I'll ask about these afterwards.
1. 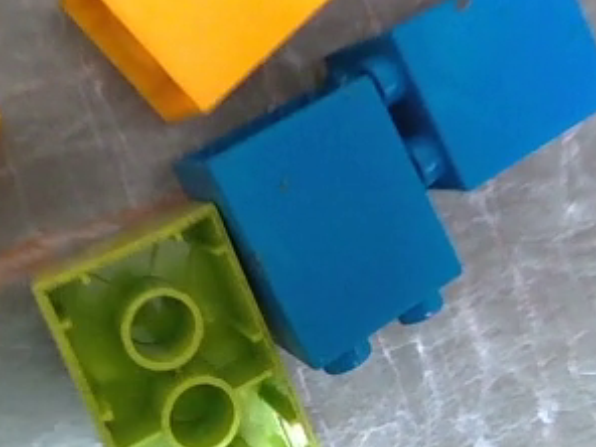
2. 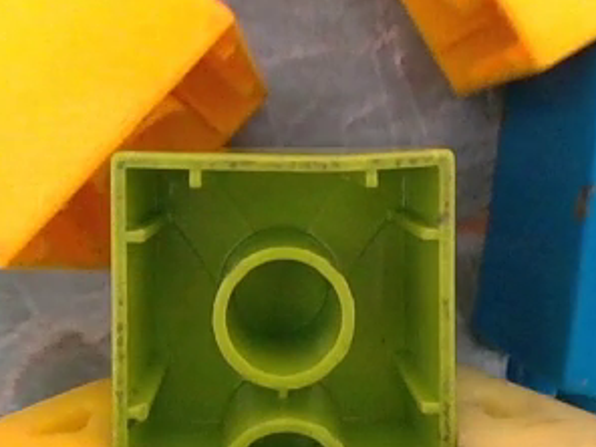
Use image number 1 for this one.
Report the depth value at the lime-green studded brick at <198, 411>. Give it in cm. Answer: about 14.3 cm
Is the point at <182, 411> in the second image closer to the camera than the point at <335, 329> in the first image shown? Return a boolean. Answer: true
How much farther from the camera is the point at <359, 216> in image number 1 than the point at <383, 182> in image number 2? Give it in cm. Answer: 4.8 cm
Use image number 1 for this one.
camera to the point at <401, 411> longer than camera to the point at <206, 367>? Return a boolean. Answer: true
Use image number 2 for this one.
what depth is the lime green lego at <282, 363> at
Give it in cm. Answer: about 7.9 cm
